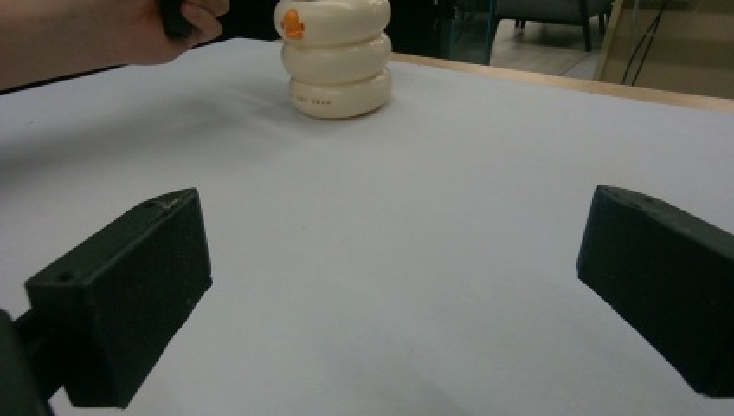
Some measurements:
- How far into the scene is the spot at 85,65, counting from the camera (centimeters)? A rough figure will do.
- I'd say 29 centimeters.
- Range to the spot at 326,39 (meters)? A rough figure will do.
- Its depth is about 0.31 meters.
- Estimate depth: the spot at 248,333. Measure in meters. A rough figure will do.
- About 0.17 meters.
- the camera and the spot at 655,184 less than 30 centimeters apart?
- yes
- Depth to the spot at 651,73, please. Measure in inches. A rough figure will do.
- Maybe 48 inches.
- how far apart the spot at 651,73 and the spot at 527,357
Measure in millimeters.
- They're about 1475 millimeters apart.
